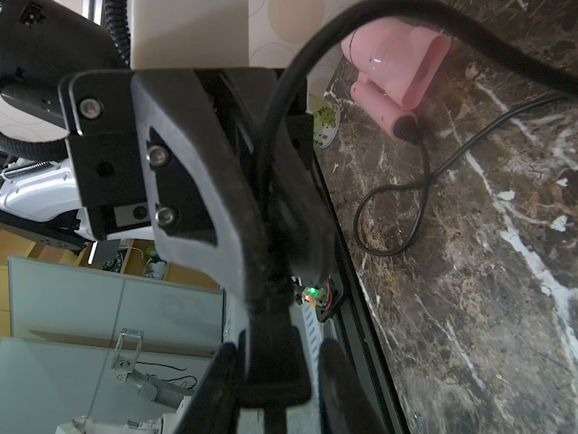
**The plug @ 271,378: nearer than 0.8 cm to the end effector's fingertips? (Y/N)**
N.

